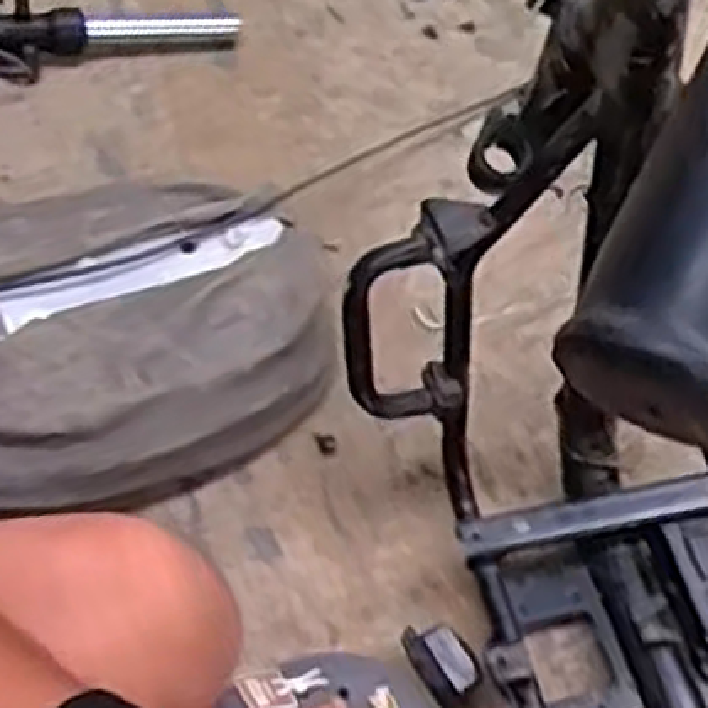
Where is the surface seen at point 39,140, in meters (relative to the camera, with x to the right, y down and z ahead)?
(-0.266, -0.181, 0.995)

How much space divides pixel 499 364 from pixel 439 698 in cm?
28.5

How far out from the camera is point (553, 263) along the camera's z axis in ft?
3.391

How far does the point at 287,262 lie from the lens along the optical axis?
932 mm

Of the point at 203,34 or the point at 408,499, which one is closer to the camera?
the point at 408,499

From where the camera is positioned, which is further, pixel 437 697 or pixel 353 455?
pixel 353 455

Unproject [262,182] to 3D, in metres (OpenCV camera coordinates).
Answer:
(-0.080, -0.149, 1.041)

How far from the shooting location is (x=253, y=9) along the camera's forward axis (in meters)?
1.097

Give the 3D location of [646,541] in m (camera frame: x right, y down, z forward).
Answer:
(0.211, 0.137, 0.904)

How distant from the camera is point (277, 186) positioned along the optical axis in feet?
3.391

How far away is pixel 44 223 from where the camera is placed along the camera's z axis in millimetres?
885

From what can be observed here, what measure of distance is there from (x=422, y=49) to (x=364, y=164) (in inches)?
5.81

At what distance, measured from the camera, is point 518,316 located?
1024 millimetres

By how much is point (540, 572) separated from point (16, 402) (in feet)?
1.297

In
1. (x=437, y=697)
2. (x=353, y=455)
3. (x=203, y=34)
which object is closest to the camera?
(x=437, y=697)

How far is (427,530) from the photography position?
921 mm

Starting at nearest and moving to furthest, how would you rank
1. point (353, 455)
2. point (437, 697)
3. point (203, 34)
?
point (437, 697), point (353, 455), point (203, 34)

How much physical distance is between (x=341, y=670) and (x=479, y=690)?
96 mm

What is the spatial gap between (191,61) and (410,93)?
0.197 m

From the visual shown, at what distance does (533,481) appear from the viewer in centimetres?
96.9

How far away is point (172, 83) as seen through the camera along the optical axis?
1.056 metres

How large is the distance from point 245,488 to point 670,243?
0.725 metres
